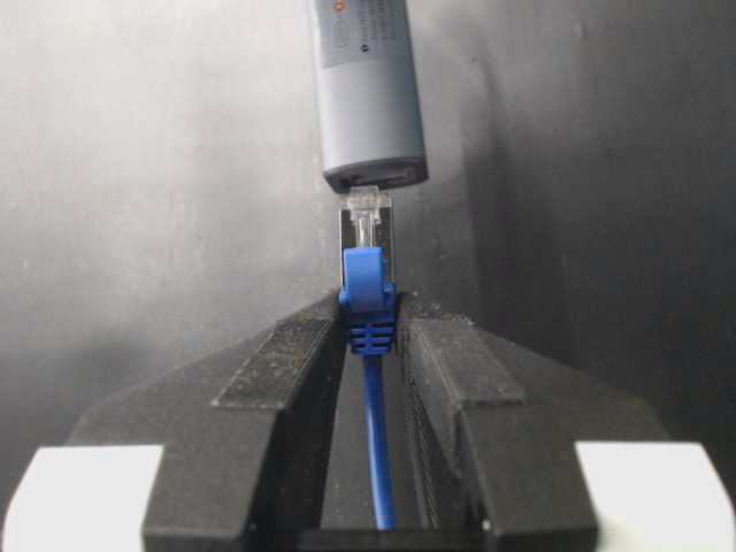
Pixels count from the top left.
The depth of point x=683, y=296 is 9.1 inches.
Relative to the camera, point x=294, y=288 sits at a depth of 9.8 inches.
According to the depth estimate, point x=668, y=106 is 9.8 inches from the camera.
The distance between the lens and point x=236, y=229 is 10.1 inches.
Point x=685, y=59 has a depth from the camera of 10.0 inches.
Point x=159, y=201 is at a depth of 10.4 inches.
